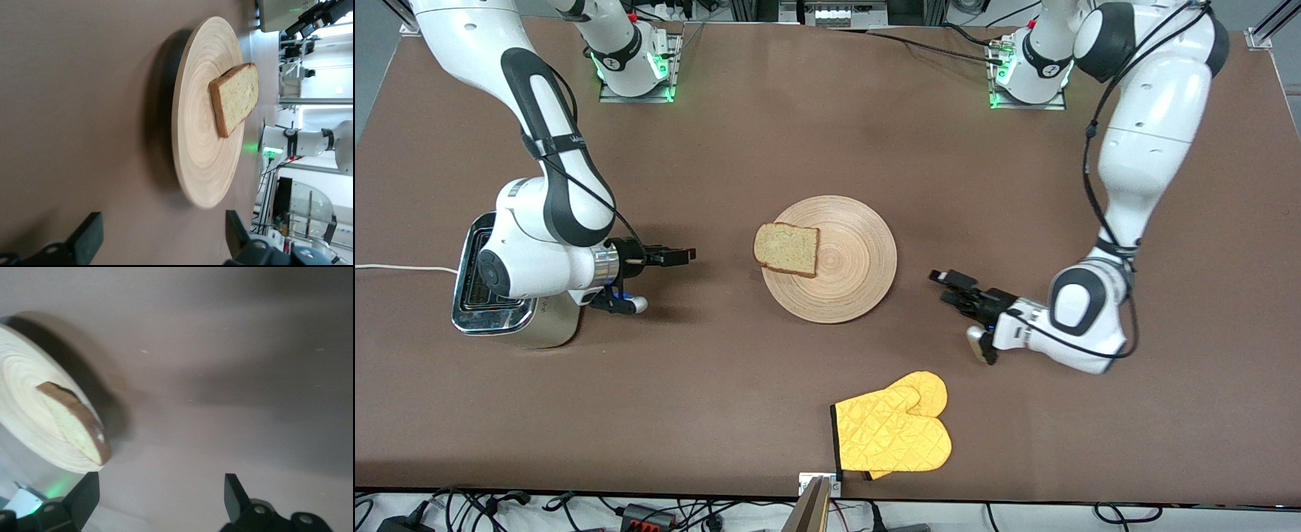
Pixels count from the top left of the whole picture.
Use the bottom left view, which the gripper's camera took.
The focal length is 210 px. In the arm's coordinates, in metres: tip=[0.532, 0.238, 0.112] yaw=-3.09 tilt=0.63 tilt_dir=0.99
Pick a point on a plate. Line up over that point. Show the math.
Plate: pixel (22, 394)
Spot straight below the gripper: (206, 398)
Gap right in the image ≈ -0.340 m
Gap up in the image ≈ -0.070 m
Image right, in the arm's axes = (cos(yaw), sin(yaw)) = (cos(-3.09), sin(-3.09)) = (-0.999, -0.052)
Image up, in the arm's axes = (-sin(yaw), cos(yaw)) = (0.052, -0.999)
Move = gap right × image right + gap up × image up = -0.340 × (-0.999, -0.052) + (-0.070) × (0.052, -0.999) = (0.336, 0.088) m
New position = tip + move = (0.532, 0.238) + (0.336, 0.088) = (0.868, 0.326) m
Length of the move = √(0.336² + 0.088²) = 0.347 m
Lined up before the move (within 0.02 m)? 0.347 ≥ 0.02, so no
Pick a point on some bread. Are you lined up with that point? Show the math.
Bread: pixel (75, 424)
Spot straight below the gripper: (206, 398)
Gap right in the image ≈ -0.164 m
Gap up in the image ≈ -0.048 m
Image right, in the arm's axes = (cos(yaw), sin(yaw)) = (cos(-3.09), sin(-3.09)) = (-0.999, -0.052)
Image up, in the arm's axes = (-sin(yaw), cos(yaw)) = (0.052, -0.999)
Move = gap right × image right + gap up × image up = -0.164 × (-0.999, -0.052) + (-0.048) × (0.052, -0.999) = (0.161, 0.056) m
New position = tip + move = (0.532, 0.238) + (0.161, 0.056) = (0.693, 0.294) m
Length of the move = √(0.161² + 0.056²) = 0.170 m
Lined up (within 0.02 m)? 0.170 ≥ 0.02, so no
